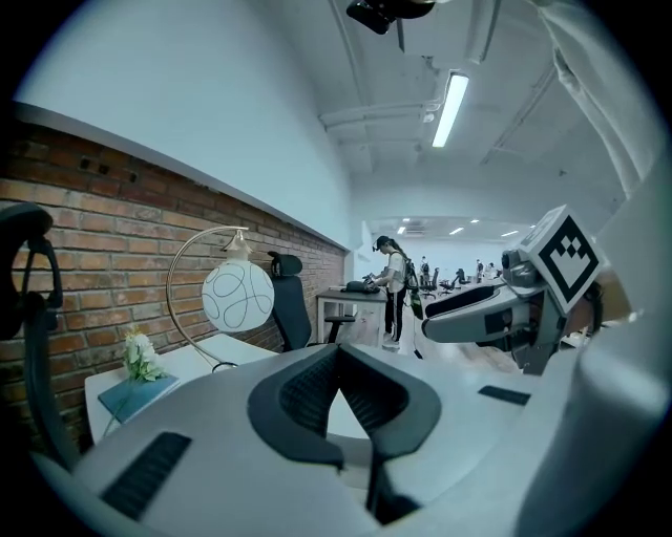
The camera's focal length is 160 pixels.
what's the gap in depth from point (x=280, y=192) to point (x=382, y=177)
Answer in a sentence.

I'd say 2.03 metres.

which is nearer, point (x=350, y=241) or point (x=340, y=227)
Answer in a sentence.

Point (x=340, y=227) is closer.

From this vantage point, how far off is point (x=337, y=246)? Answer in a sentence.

It's 2.61 metres away.

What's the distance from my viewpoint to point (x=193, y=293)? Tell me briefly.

Depth: 0.54 metres.

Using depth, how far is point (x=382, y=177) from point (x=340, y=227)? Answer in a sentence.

They're about 1.66 metres apart.

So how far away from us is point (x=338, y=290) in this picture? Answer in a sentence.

It's about 2.21 metres away.

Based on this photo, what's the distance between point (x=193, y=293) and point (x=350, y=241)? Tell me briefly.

Around 2.67 metres, point to point.

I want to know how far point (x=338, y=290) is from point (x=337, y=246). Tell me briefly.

Roughly 0.77 metres.

